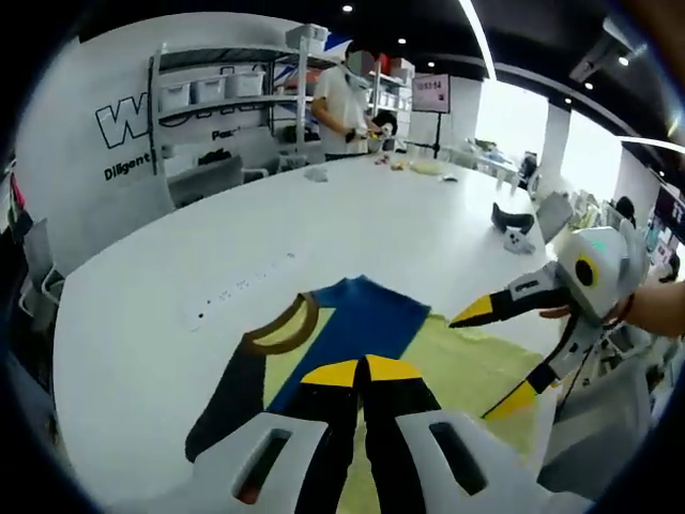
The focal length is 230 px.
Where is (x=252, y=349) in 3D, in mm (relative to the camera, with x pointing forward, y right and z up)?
(285, -136, -131)

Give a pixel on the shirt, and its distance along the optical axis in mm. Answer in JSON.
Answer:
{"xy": [353, 332], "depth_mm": 325}

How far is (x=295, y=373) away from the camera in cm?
26.3

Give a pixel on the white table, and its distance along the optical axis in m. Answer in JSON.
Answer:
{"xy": [214, 257], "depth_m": 0.459}

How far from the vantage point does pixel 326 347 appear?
0.301 metres

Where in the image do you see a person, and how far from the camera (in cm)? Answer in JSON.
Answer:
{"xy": [345, 102], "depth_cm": 123.6}

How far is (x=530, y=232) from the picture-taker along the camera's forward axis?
672 mm

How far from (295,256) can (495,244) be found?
55.5 centimetres

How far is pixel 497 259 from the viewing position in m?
0.508

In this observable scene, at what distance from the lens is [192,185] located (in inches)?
58.85

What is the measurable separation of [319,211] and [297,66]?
9.402 feet

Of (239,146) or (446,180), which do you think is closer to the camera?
(446,180)

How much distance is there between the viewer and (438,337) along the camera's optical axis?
320 mm

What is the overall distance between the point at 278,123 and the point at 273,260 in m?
2.709

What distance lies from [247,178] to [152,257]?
4.492 ft

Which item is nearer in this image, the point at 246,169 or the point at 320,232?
the point at 320,232

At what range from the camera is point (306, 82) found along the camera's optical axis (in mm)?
2135

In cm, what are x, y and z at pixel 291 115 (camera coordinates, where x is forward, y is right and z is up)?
(249.7, -73.7, 186.4)

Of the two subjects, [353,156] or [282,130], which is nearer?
[353,156]

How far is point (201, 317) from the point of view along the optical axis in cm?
32.1
